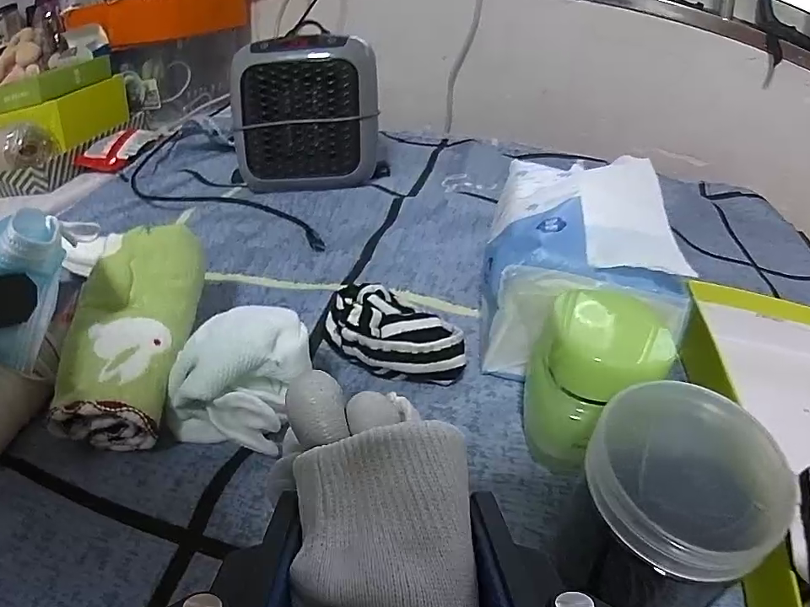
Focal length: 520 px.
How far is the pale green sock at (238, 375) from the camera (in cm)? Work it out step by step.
Actual span ≈ 5.2 cm
Opposite edges: (228, 441), (250, 305)
Span in the image = √((250 − 228)² + (441 − 305)²) = 138 px
Depth = focal length × actual span / span in the image = 520 × 5.2 / 138 = 19.6 cm
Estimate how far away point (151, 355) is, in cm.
19.4
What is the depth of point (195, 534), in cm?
17.2
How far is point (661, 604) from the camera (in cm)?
12.5
